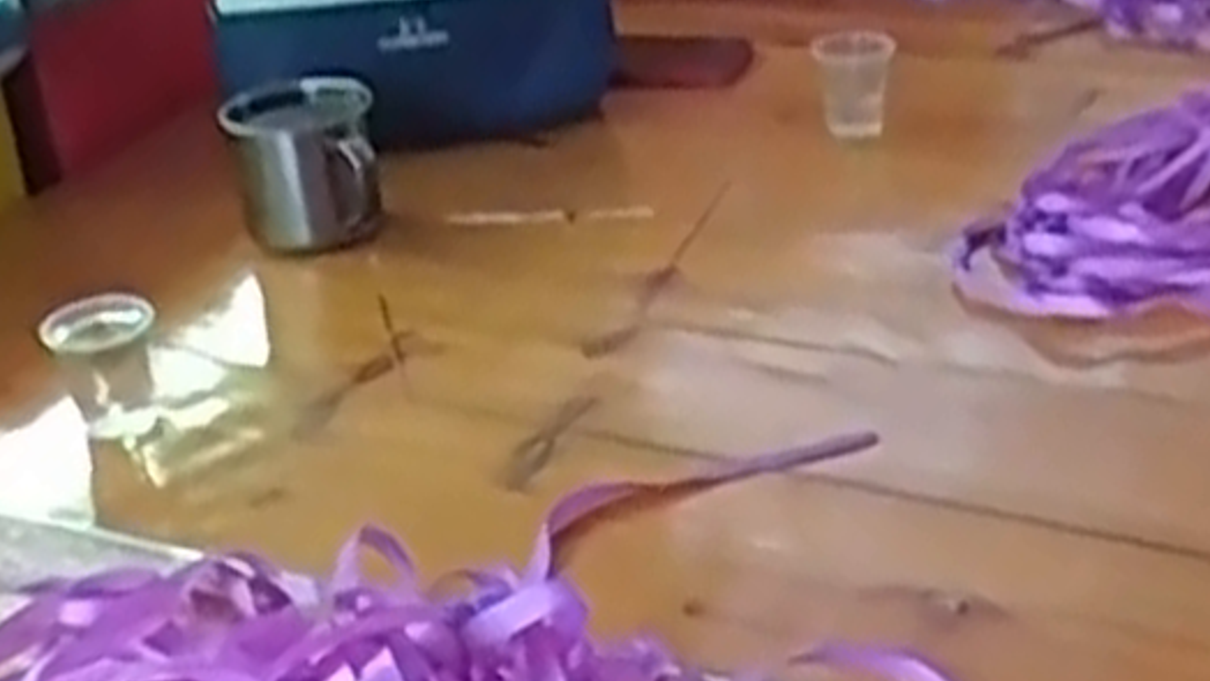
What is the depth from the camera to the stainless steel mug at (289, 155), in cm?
104.4
